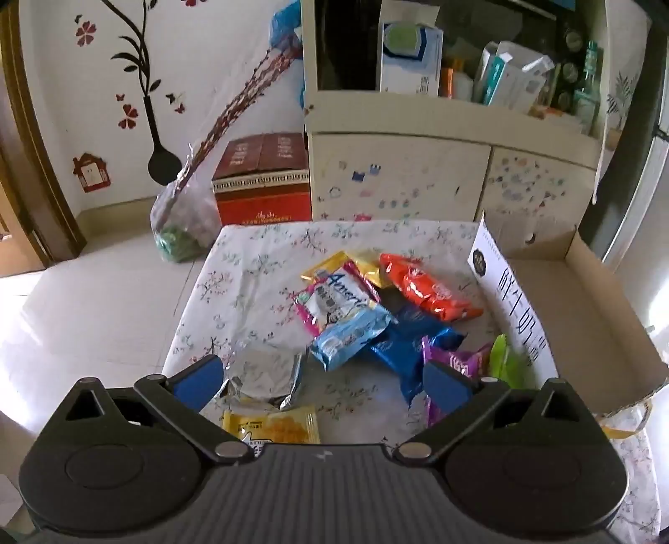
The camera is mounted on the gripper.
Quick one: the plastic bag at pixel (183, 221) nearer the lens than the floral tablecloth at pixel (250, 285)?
No
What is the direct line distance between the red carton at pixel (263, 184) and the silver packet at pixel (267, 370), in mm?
455 mm
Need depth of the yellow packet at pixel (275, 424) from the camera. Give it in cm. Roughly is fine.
It's about 24 cm away.
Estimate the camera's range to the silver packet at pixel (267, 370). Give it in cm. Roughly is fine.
Estimated at 27 cm.
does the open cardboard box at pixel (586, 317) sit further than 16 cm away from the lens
Yes
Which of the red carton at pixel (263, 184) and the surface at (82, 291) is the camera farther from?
It's the surface at (82, 291).
